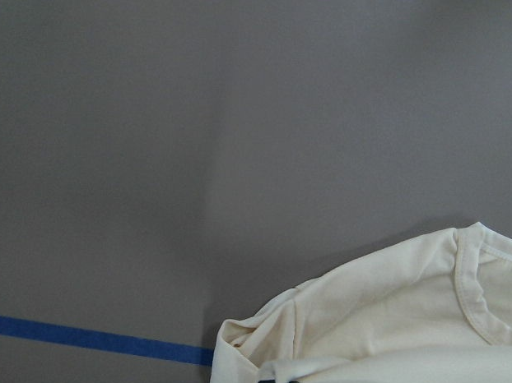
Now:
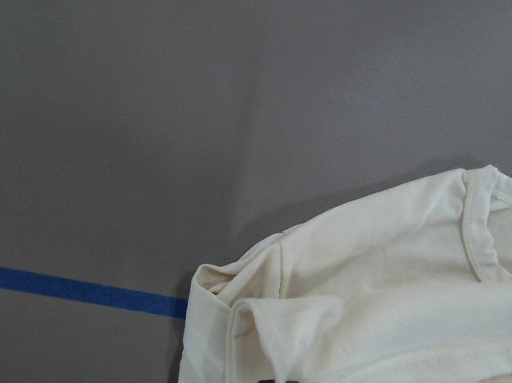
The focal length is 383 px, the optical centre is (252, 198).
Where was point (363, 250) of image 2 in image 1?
[366, 302]
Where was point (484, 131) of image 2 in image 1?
[473, 192]
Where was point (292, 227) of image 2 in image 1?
[304, 282]
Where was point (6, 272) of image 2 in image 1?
[56, 328]
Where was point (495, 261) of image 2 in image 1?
[484, 309]
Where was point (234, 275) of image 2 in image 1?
[254, 329]
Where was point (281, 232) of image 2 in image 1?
[294, 287]
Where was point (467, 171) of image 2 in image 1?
[458, 230]
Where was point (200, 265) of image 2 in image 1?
[224, 321]
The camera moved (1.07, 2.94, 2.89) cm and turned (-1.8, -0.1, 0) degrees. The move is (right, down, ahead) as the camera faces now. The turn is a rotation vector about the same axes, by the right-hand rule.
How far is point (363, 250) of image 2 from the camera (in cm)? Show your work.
Match in image 1: (366, 302)
Lens distortion: small
Without the rotation = (366, 302) rotated by (1.8, 0.1, 0) degrees = (366, 289)
Disparity in y = 289 - 250 = 39 px
Pixels from centre = 289 - 198 = 91 px
Depth = (focal length * move down - pixels from centre * move ahead) / disparity = (383 * 2.94 - 91 * 2.89) / 39 = (1126.02 - 262.99) / 39 = 863.03 / 39 = 22.1 cm
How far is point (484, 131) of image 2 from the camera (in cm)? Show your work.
Match in image 1: (473, 192)
Lens distortion: small
Without the rotation = (473, 192) rotated by (1.8, 0.1, 0) degrees = (474, 180)
Disparity in y = 180 - 131 = 49 px
Pixels from centre = 180 - 198 = -18 px
Depth = (focal length * move down - pixels from centre * move ahead) / disparity = (383 * 2.94 - (-18) * 2.89) / 49 = (1126.02 - (-52.02)) / 49 = 1178.04 / 49 = 24.0 cm
